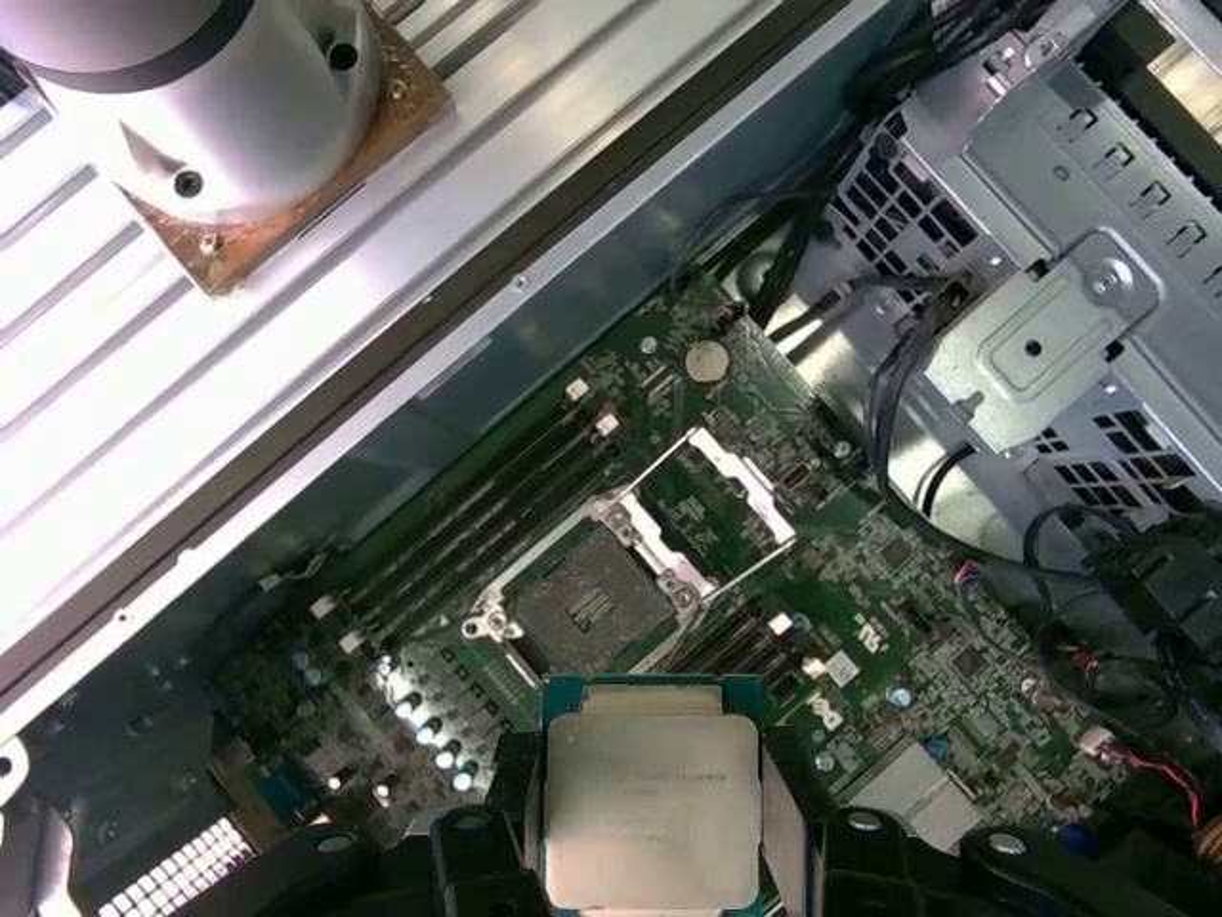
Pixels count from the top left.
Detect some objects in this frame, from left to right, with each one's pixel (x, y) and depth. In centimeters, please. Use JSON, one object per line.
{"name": "silver metal cylinder", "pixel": [210, 111], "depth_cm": 30.6}
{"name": "brown mounting plate", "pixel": [216, 258], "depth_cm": 36.9}
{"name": "green computer motherboard", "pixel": [678, 497], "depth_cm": 34.7}
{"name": "black cable", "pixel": [881, 375], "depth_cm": 29.4}
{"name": "black cable", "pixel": [913, 283], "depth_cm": 33.4}
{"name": "black cable", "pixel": [949, 461], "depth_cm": 35.2}
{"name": "black cable", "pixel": [970, 612], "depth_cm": 34.2}
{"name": "black cable", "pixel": [1032, 535], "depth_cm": 33.1}

